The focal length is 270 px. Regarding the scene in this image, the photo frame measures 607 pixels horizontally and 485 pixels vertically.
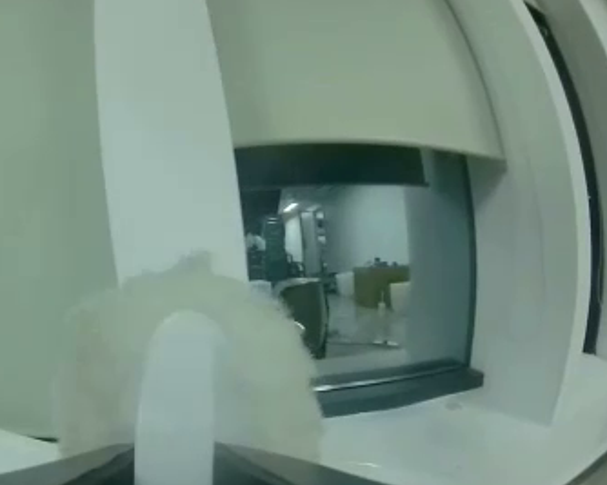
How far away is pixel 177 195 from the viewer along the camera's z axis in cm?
39.6

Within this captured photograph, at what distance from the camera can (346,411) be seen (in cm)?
76.5

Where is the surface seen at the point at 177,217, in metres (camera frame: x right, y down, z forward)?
(-0.187, -0.045, 0.393)

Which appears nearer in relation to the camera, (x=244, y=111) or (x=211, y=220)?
(x=211, y=220)

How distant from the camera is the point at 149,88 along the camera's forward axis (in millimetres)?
400

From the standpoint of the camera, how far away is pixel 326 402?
0.778 m

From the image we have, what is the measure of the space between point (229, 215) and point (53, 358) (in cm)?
53.3

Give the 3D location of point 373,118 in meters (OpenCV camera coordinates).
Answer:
(0.184, -0.305, 0.720)

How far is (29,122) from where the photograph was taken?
0.462m

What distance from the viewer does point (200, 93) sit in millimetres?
423

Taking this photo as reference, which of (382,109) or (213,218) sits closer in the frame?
(213,218)

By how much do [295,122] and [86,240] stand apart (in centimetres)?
54.5

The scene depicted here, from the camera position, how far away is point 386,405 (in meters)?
0.810

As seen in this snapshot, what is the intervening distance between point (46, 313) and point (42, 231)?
0.646ft

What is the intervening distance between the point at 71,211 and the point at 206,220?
358 mm

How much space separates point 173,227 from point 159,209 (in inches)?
1.47

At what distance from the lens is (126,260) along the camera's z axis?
1.185 ft

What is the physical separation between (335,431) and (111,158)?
81.6cm

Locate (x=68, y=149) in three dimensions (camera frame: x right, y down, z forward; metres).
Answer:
(-0.510, -0.252, 0.482)

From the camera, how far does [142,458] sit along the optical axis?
0.199ft
